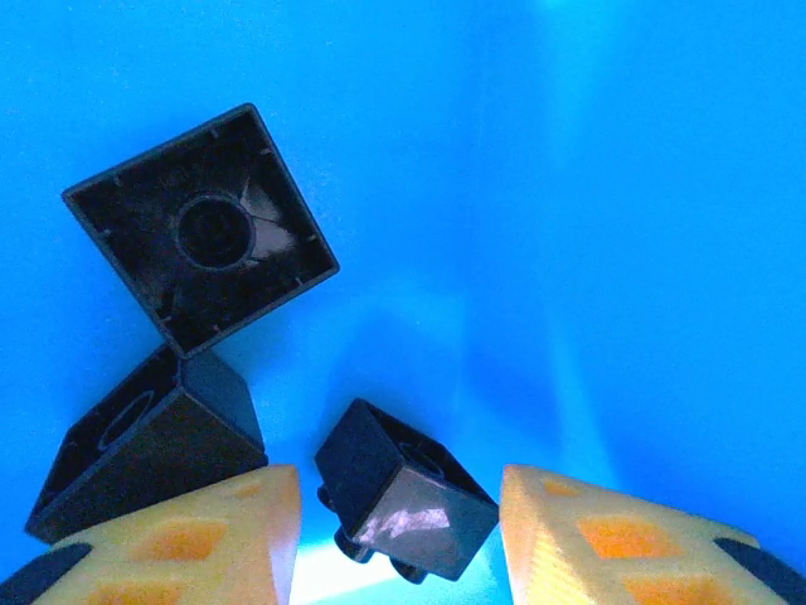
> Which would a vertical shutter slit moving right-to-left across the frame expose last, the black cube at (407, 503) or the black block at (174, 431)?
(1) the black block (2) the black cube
(1) the black block
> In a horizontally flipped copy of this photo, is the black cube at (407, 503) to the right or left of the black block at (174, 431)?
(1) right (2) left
(2) left
